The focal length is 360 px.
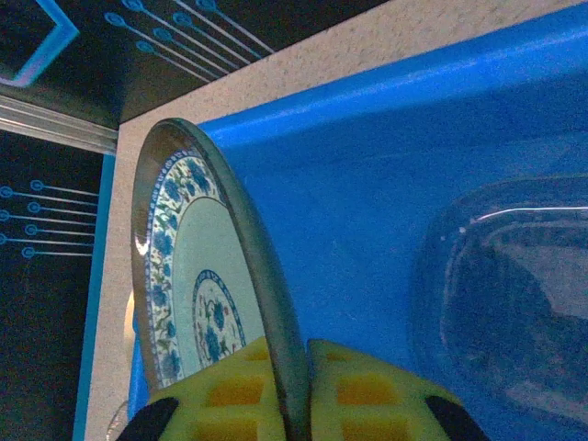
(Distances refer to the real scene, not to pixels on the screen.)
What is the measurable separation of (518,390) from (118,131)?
2.230ft

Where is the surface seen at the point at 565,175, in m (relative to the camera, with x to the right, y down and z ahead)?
(0.144, -0.026, 0.189)

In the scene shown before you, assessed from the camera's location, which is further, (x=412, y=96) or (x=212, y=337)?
(x=412, y=96)

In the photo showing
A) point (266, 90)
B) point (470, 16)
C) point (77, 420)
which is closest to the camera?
point (470, 16)

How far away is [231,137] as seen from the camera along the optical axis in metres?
0.256

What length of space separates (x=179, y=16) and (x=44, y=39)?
172mm

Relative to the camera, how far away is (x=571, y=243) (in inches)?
7.21

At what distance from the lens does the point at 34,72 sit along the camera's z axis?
45.0cm

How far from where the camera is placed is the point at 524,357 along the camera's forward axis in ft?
0.629

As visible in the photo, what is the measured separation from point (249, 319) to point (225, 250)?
2.6 centimetres

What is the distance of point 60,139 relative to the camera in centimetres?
59.8

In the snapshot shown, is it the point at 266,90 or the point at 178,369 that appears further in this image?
the point at 266,90

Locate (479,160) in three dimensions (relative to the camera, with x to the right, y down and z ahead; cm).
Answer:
(11.3, -3.9, 22.0)

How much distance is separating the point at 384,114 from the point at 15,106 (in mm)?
598

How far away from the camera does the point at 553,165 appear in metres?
0.194

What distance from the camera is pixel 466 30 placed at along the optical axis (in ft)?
0.797

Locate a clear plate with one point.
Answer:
(514, 303)

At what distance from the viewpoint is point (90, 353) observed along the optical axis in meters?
0.614
